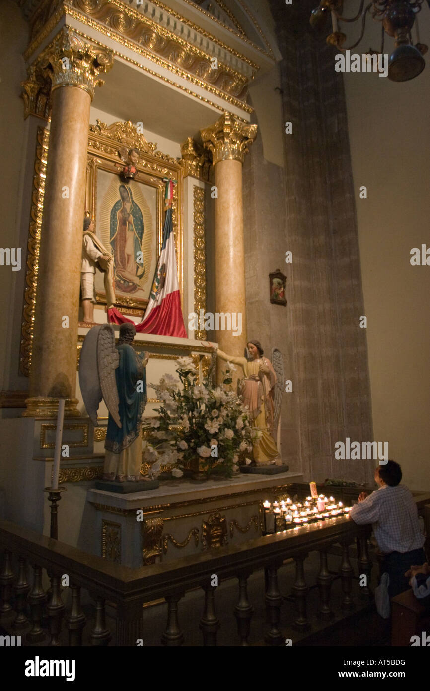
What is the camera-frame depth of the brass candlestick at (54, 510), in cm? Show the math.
Opposite edges: (58, 487), (50, 538)
Actual size parallel to the image plane: about 36.0 cm
Size in the image = sqrt((58 - 50)^2 + (538 - 487)^2) = 52 px
Focal length: about 500 px
Depth = focal length * actual size / size in the image = 500 * 36.0 / 52 = 346.2 cm
